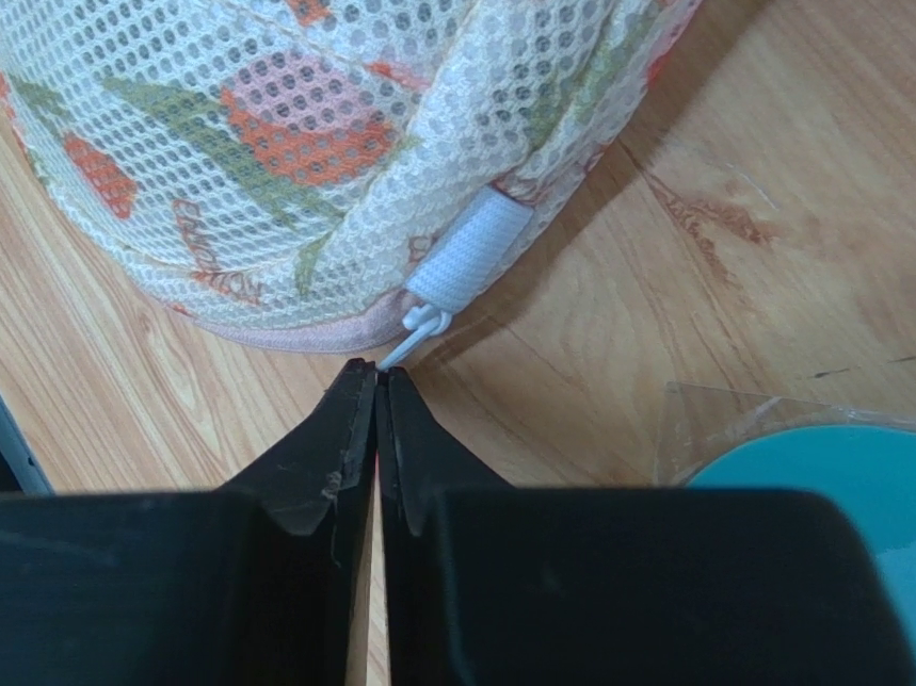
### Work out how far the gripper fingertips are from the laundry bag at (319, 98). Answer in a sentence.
The straight-line distance between the gripper tips and the laundry bag is 68 millimeters.

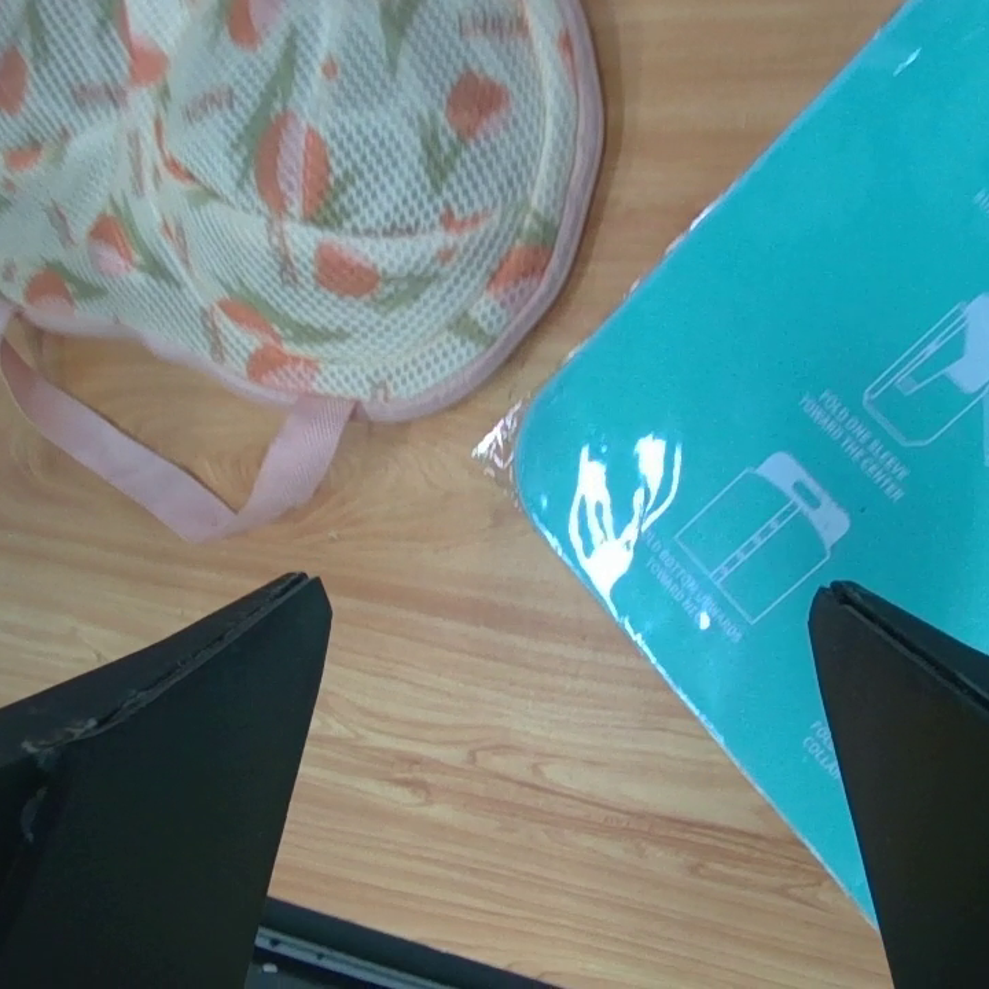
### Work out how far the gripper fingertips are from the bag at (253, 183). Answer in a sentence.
The straight-line distance between the gripper tips and the bag is 195 millimeters.

